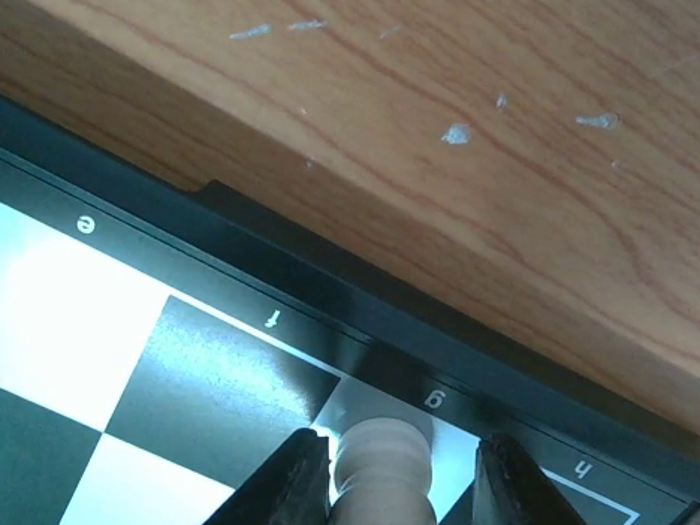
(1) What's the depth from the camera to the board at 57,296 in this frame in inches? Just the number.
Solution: 3.9
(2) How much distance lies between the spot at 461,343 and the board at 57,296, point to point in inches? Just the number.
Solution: 2.6
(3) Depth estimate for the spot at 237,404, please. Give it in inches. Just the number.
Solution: 4.1
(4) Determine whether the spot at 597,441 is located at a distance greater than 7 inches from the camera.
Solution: no
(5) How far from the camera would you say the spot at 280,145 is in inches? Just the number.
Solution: 4.1
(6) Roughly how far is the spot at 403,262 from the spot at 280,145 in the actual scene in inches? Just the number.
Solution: 1.2
